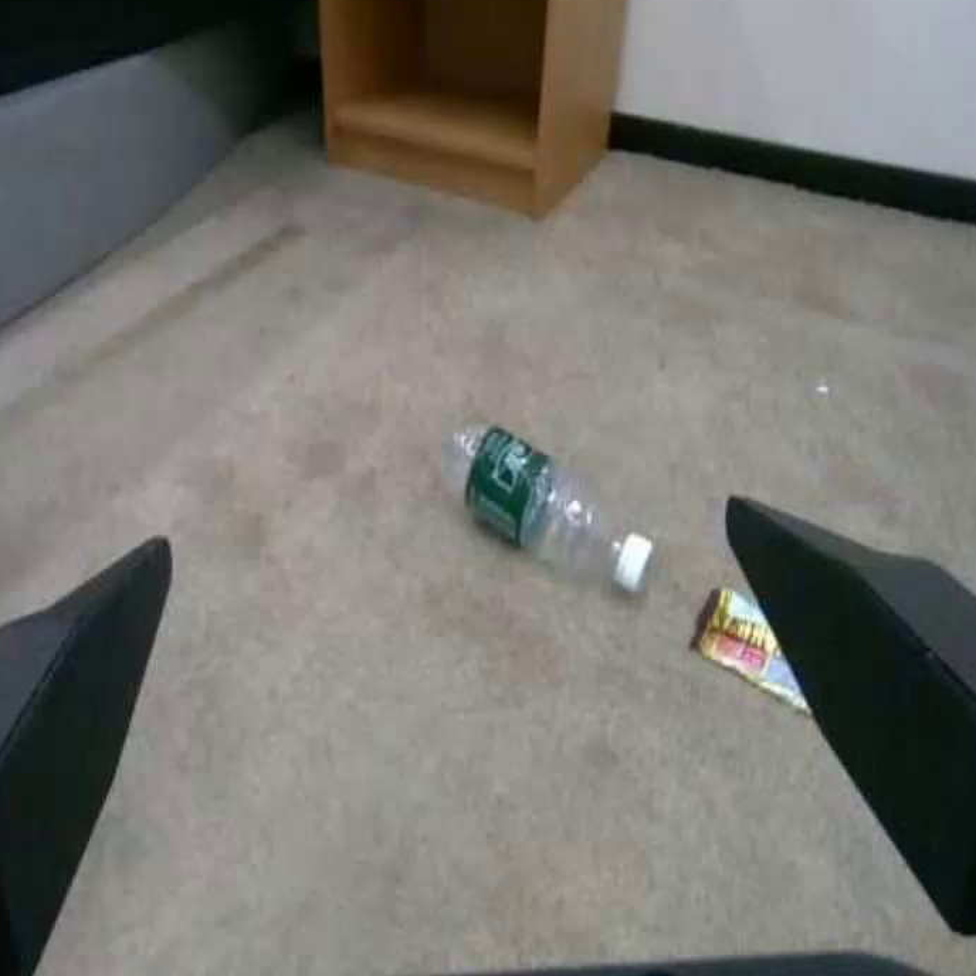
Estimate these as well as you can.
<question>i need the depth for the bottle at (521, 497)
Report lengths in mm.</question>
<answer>approx. 555 mm</answer>
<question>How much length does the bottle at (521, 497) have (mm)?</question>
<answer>approx. 180 mm</answer>
